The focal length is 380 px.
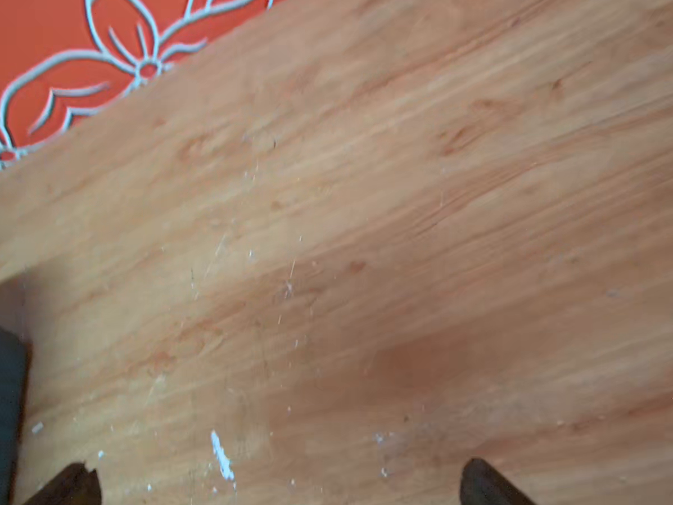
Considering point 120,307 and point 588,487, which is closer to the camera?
point 588,487

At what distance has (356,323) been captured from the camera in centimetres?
23.4

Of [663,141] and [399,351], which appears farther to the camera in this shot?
[663,141]

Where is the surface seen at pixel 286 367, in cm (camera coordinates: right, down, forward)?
(-3.2, 6.6, 22.9)

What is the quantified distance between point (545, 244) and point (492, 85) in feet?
0.422

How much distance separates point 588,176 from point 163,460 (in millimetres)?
300

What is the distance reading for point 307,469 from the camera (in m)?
0.199

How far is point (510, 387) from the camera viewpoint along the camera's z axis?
0.201 m

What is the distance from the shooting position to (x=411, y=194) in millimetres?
270

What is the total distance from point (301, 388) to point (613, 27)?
0.313 m

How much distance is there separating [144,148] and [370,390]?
1.092 ft

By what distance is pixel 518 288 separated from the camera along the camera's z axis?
0.737ft

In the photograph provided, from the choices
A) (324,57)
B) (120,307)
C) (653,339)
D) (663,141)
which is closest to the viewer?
(653,339)

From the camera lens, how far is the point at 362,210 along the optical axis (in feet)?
0.895

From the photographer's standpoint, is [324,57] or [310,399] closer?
[310,399]

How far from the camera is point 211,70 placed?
1.391 ft

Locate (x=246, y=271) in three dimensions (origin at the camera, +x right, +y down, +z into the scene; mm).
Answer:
(-67, 13, 270)

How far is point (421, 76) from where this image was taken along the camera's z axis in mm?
325

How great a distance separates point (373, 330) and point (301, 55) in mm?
282

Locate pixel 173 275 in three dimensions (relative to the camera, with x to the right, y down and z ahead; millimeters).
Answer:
(-131, 17, 284)

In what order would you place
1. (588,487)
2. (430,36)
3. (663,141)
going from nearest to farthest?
(588,487)
(663,141)
(430,36)

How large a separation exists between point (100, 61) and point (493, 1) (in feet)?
1.450

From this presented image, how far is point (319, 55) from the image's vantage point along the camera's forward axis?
37.6 cm
